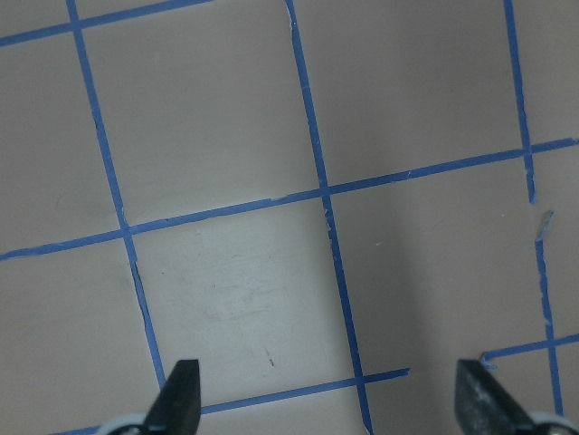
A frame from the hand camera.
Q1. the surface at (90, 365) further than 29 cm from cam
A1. yes

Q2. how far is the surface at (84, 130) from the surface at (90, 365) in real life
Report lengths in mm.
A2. 286 mm

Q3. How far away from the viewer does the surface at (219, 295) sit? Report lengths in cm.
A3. 50.9 cm

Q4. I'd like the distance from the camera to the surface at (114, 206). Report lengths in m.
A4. 0.495 m

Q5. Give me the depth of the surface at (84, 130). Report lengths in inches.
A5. 19.1 in

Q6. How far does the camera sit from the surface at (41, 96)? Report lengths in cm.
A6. 47.9 cm

